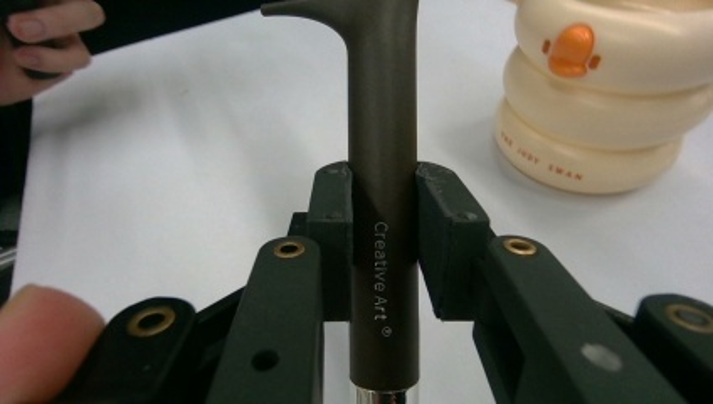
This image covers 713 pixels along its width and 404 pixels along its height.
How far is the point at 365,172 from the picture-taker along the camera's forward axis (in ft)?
0.284

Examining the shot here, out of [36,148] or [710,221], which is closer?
[710,221]

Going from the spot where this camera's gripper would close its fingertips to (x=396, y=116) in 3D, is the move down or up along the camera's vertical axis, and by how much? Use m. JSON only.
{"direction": "up", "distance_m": 0.026}

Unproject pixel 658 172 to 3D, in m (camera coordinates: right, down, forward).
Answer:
(0.165, -0.016, 0.198)

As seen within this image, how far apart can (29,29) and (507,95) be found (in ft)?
0.997

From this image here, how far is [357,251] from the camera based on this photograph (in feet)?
0.301

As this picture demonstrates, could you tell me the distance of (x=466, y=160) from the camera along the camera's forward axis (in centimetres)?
24.2

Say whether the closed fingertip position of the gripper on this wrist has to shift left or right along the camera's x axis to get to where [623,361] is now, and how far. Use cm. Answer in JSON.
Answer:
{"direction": "right", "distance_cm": 2.5}

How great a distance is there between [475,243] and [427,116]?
0.726 ft

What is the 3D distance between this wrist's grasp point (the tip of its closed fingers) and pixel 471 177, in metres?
0.137

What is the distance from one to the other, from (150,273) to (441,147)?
198mm

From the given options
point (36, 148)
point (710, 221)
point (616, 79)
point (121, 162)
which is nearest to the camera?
point (616, 79)

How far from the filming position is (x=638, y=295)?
0.169 m

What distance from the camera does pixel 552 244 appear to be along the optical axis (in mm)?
192

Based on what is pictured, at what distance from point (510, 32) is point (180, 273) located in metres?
0.363

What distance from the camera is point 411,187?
8.9 centimetres

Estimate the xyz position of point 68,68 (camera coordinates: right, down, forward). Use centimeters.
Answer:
(-21.3, -9.9, 26.8)

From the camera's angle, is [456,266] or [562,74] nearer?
[456,266]

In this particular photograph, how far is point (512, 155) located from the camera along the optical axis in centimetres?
22.1

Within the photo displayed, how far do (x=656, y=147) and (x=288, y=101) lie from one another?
25.3cm

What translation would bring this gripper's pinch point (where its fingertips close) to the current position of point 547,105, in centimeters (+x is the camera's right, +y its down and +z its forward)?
(8.8, -5.5, 7.3)

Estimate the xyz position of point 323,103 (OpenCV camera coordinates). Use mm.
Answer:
(-27, -82, 305)

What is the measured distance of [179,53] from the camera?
15.79 inches

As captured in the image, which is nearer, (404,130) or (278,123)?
(404,130)

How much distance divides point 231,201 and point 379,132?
0.580 feet

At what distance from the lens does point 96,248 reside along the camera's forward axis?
221 millimetres

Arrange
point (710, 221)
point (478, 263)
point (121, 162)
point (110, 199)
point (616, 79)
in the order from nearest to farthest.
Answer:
point (478, 263), point (616, 79), point (710, 221), point (110, 199), point (121, 162)
